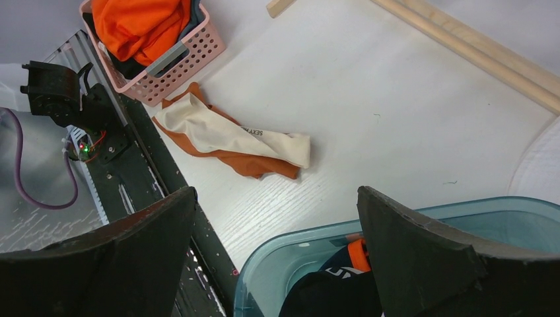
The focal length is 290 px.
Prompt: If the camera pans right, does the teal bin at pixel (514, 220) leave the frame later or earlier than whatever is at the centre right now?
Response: later

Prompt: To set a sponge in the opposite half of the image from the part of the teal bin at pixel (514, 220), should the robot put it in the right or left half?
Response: left

